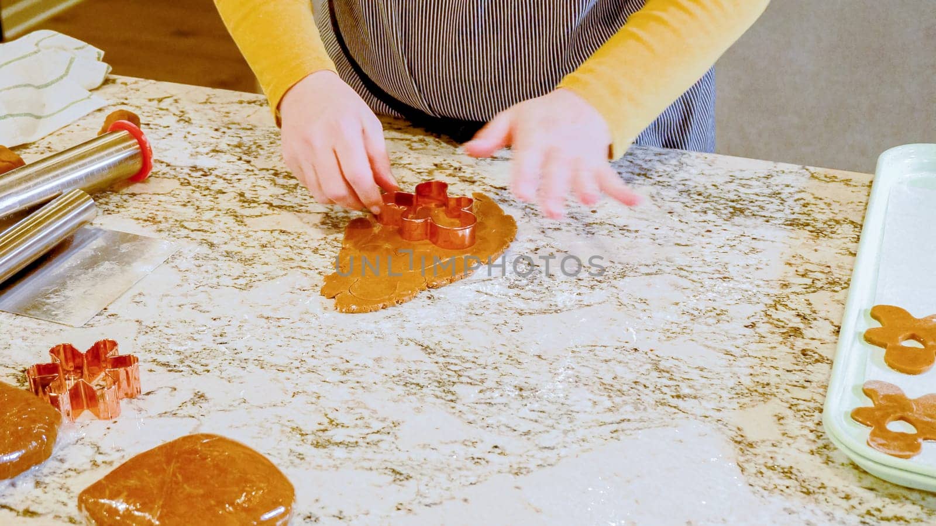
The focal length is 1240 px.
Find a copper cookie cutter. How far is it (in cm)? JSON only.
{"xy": [86, 379], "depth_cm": 91.6}
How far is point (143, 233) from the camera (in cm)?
112.2
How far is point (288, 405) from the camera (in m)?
0.910
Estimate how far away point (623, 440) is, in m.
0.887
